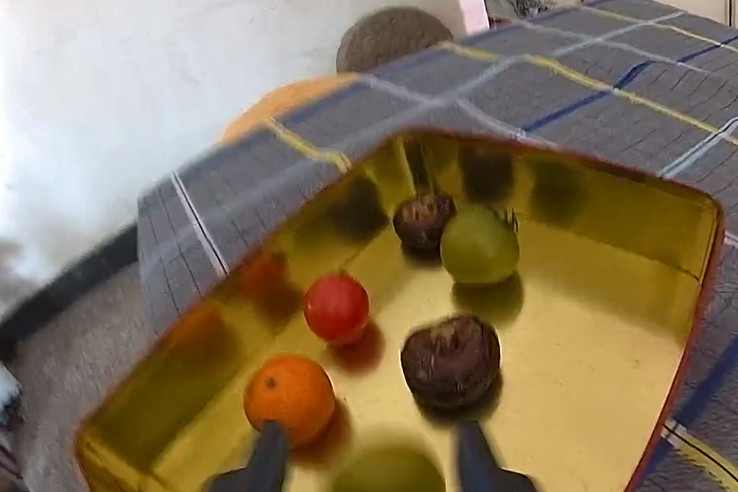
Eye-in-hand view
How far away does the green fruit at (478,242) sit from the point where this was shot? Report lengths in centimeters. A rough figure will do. 20 centimeters
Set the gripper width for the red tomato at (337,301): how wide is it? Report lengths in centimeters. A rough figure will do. 3 centimeters
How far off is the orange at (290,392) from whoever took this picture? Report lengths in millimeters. 178 millimeters
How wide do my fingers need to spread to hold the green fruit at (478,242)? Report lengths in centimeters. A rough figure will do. 4 centimeters
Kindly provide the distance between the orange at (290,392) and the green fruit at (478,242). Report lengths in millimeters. 102 millimeters
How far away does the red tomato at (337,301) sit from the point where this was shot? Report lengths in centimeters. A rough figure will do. 21 centimeters
